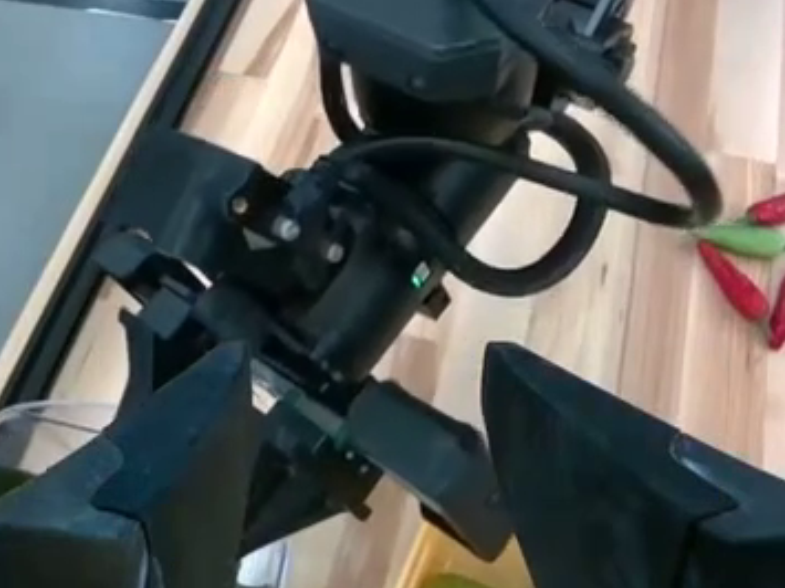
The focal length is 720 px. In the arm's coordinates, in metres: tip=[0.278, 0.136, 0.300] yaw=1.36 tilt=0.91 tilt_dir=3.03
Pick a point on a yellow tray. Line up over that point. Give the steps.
Yellow tray: at (438, 558)
Spot straight below the gripper: (394, 584)
Offset right in the picture ≈ 0.022 m
Offset up in the picture ≈ 0.015 m
Picture right, in the arm's axes = (cos(yaw), sin(yaw)) = (cos(1.36), sin(1.36)) = (0.209, 0.978)
Picture up, in the arm's axes = (-sin(yaw), cos(yaw)) = (-0.978, 0.209)
Move = offset right × picture right + offset up × picture up = 0.022 × (0.209, 0.978) + 0.015 × (-0.978, 0.209) = (-0.010, 0.025) m
Goal = tip + move = (0.278, 0.136) + (-0.010, 0.025) = (0.268, 0.161) m
Length of the move = √((-0.010)² + 0.025²) = 0.027 m
Lined up before moving (within 0.02 m)? 0.027 ≥ 0.02, so no
